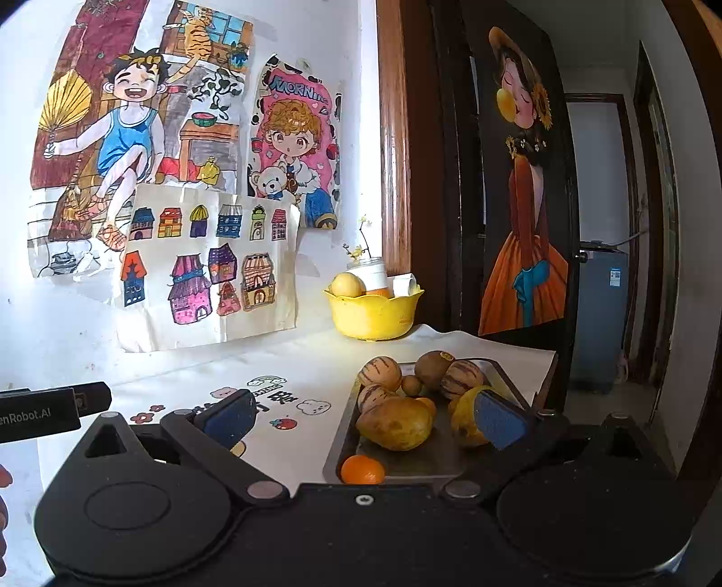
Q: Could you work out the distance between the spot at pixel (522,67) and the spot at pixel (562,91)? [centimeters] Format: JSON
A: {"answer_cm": 35.5}
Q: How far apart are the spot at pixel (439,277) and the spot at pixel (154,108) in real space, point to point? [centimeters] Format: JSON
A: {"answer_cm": 77.6}
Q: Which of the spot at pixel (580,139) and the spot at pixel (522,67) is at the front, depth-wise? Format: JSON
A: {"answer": "spot at pixel (522,67)"}
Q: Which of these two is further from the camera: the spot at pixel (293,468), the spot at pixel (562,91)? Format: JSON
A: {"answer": "spot at pixel (562,91)"}
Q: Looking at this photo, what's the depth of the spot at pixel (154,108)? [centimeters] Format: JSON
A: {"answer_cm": 38.6}
